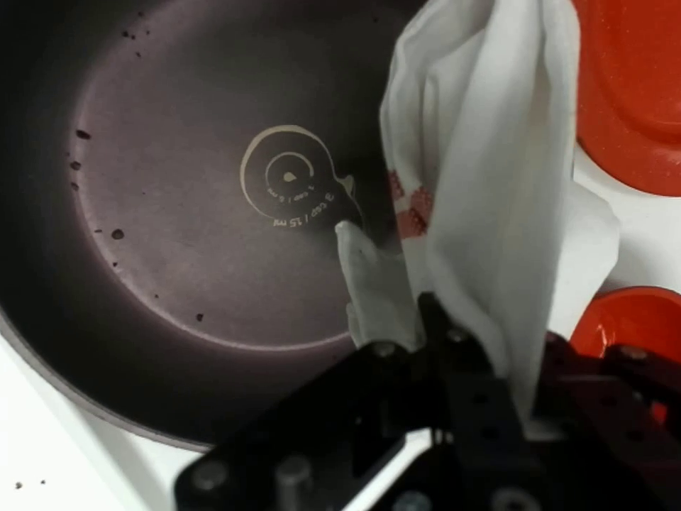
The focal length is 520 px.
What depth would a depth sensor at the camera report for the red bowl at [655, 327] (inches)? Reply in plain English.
It's 15.3 inches away.

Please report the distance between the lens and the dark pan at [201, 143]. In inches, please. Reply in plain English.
Close to 11.6 inches.

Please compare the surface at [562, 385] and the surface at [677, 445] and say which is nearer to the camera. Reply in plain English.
The surface at [677, 445], by the look of it.

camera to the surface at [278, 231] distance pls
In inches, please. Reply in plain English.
The depth is 12.6 inches.

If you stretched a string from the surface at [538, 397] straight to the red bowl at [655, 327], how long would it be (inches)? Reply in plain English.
About 13.3 inches, straight-line.

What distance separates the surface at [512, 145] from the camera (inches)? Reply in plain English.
Estimated at 5.5 inches.

